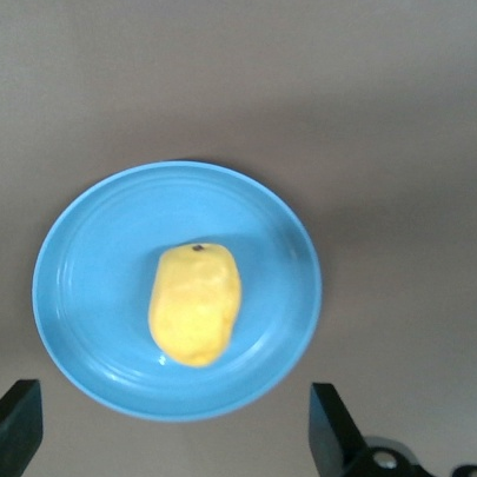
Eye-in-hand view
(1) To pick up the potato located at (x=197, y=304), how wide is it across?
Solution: Maybe 5.6 cm.
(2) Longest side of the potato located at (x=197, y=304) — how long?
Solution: I make the potato located at (x=197, y=304) about 8.4 cm.
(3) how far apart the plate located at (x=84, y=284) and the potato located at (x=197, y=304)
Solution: Approximately 8.8 cm.
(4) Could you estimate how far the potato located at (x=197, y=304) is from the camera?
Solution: Roughly 28.9 cm.
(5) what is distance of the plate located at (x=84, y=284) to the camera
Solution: It's roughly 32.3 cm from the lens.
